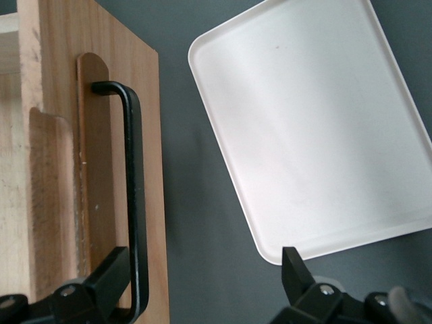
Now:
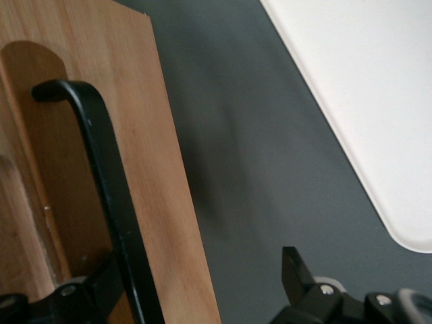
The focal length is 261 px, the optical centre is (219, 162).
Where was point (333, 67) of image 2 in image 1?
[231, 121]
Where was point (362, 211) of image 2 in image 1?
[241, 232]
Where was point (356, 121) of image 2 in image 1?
[242, 162]
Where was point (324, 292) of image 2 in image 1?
on the gripper
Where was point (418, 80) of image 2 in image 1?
[282, 141]
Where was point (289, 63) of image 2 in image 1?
[203, 113]
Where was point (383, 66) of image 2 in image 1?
[262, 127]
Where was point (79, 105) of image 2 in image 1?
moved
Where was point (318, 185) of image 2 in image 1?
[213, 208]
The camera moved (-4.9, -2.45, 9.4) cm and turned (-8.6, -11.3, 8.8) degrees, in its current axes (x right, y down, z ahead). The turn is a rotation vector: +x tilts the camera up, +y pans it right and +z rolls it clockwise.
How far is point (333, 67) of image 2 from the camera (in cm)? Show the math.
In image 1: (231, 121)
Lens distortion: small
With the camera's turn undone = (231, 121) rotated by (8.6, 11.3, -8.8) degrees = (275, 72)
Shift in x = 275 - 333 = -58 px
Pixels from centre = 275 - 219 = 56 px
Depth = (focal length * move right - pixels from centre * move ahead) / shift = (261 * (-4.9) - 56 * 9.4) / (-58) = (-1278.9 - 526.4) / (-58) = -1805.3 / (-58) = 31.1 cm
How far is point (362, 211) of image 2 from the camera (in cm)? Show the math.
In image 1: (241, 232)
Lens distortion: small
With the camera's turn undone = (241, 232) rotated by (8.6, 11.3, -8.8) degrees = (301, 185)
Shift in x = 301 - 362 = -61 px
Pixels from centre = 301 - 219 = 82 px
Depth = (focal length * move right - pixels from centre * move ahead) / shift = (261 * (-4.9) - 82 * 9.4) / (-61) = (-1278.9 - 770.8) / (-61) = -2049.7 / (-61) = 33.6 cm
